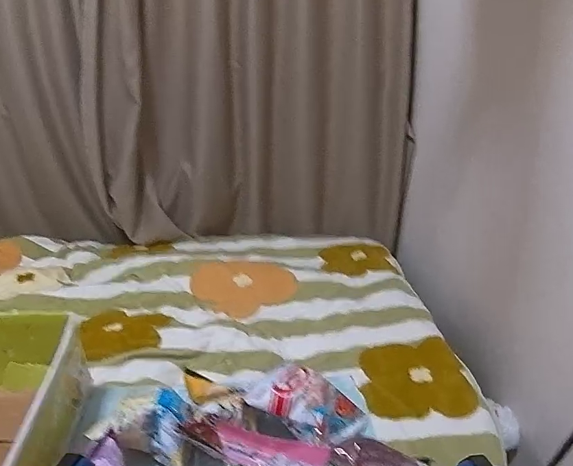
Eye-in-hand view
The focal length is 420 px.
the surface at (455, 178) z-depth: 45.4 inches
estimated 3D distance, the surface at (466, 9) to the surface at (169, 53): 35.7 inches
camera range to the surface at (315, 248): 54.8 inches
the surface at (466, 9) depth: 38.9 inches
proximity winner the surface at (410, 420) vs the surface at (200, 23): the surface at (410, 420)
